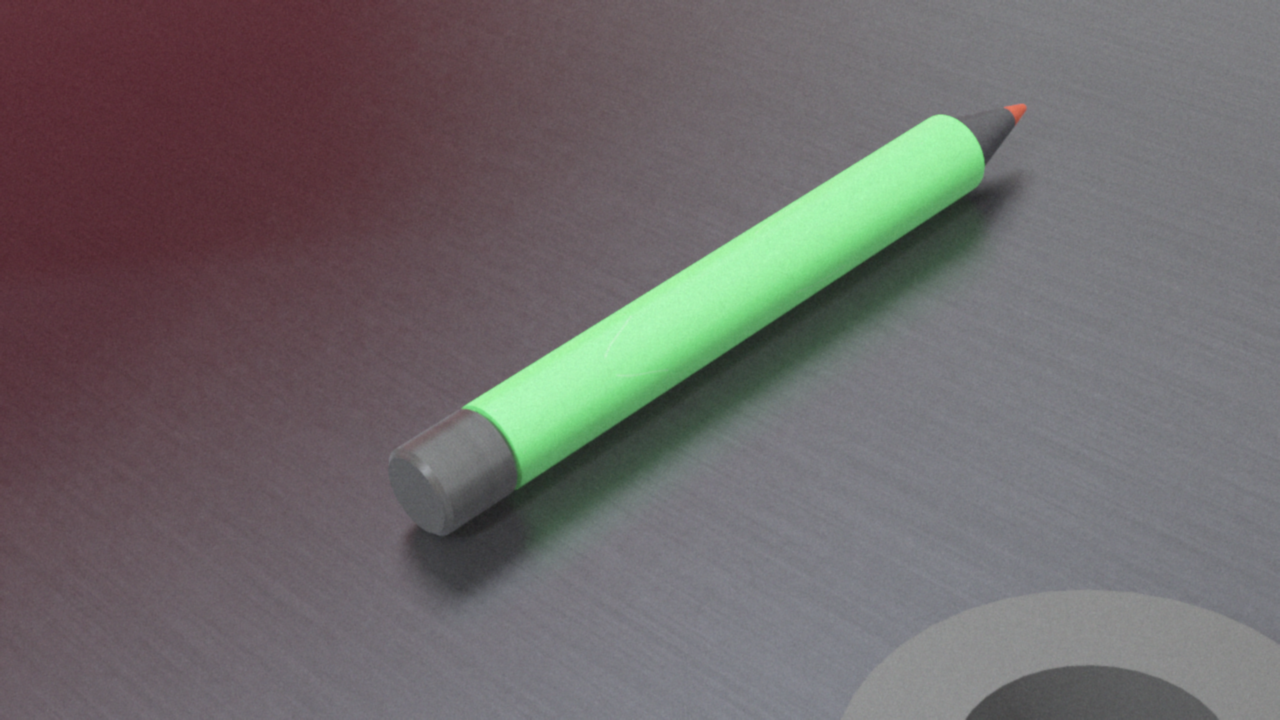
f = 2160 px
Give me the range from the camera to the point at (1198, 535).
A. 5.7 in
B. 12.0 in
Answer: B. 12.0 in
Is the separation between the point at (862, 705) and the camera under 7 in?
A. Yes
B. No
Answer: B. No
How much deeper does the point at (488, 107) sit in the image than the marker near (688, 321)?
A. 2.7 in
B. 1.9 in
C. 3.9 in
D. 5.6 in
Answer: C. 3.9 in
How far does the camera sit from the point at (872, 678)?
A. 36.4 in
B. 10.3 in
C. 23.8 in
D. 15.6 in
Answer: B. 10.3 in
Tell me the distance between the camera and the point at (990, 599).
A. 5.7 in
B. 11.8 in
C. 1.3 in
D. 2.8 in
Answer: B. 11.8 in
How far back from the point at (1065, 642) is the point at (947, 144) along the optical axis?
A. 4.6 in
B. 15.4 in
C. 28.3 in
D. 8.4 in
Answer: A. 4.6 in
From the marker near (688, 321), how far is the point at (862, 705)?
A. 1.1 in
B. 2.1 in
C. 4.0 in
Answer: C. 4.0 in
